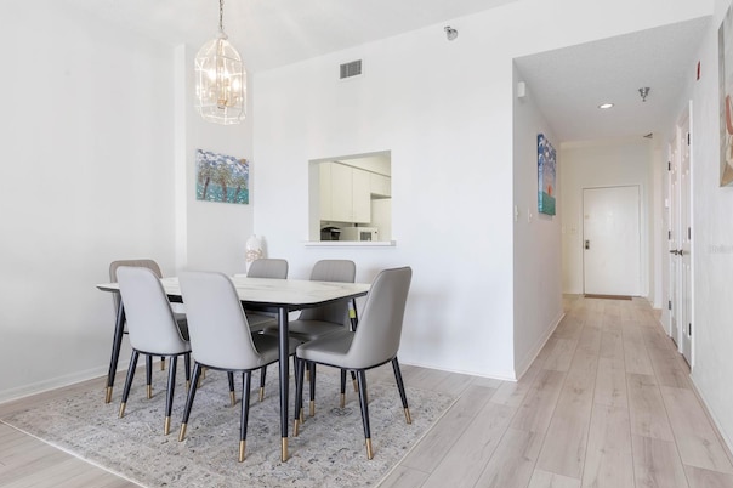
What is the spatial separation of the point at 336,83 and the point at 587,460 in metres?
3.41

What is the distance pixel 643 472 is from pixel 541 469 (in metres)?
0.42

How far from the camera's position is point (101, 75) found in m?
3.25

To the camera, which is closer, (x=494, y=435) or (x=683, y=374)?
(x=494, y=435)

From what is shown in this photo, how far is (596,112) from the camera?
4295mm

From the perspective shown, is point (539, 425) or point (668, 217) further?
point (668, 217)

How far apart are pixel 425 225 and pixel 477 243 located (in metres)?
0.45

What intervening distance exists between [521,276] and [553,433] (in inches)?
54.0

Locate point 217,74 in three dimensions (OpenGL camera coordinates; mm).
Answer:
(-889, 1011, -2512)

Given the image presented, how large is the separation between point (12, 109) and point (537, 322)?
14.3 ft

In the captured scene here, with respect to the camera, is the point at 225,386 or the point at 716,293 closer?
the point at 716,293

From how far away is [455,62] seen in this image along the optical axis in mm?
3283

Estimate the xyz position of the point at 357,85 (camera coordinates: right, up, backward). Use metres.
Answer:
(-0.08, 1.42, -3.77)

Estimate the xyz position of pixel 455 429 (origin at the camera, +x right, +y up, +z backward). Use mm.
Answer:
(473, -984, -2223)

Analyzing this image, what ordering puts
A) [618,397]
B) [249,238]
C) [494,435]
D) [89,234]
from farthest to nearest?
[249,238] → [89,234] → [618,397] → [494,435]

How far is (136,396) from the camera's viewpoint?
270 cm

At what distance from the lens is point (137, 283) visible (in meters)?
2.15

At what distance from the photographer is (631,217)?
6994mm

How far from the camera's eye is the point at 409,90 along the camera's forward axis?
3.49m

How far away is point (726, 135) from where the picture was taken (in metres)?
2.04

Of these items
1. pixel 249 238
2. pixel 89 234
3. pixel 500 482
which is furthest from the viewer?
pixel 249 238

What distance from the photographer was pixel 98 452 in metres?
1.99

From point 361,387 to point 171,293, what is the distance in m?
1.21
